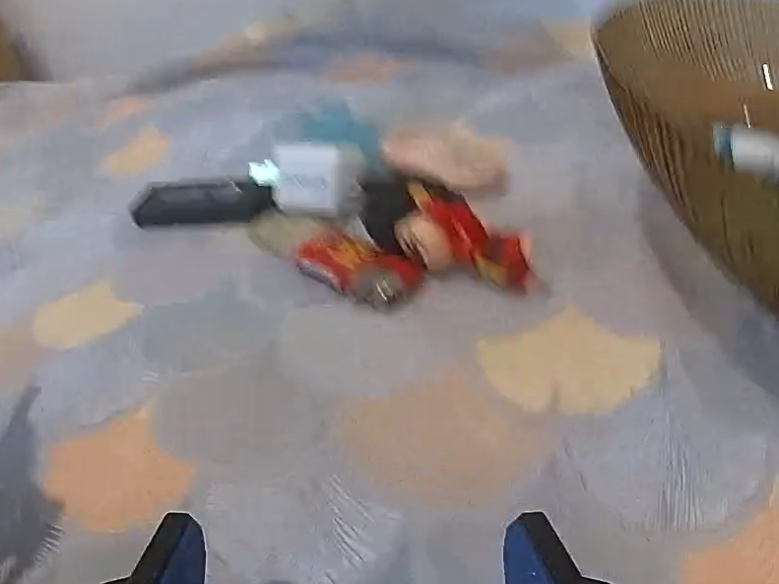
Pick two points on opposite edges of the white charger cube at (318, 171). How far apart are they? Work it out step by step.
Real size: about 2.9 cm
Edge pixels: (318, 144), (318, 215)
Size in pixels = 215 - 144 = 71 px
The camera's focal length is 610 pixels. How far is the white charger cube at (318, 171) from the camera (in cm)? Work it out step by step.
Distance = focal length * real size / size in pixels = 610 * 2.9 / 71 = 24.9 cm
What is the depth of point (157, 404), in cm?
19.5
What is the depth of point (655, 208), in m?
0.22
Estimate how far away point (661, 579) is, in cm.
12.2
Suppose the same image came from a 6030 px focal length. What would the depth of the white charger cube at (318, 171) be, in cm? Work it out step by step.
Distance = focal length * real size / size in pixels = 6030 * 2.9 / 71 = 246.3 cm
